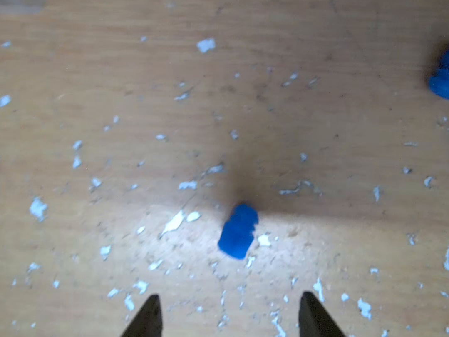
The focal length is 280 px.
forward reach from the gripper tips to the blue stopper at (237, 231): 3.7 centimeters
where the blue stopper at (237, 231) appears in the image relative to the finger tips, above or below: above
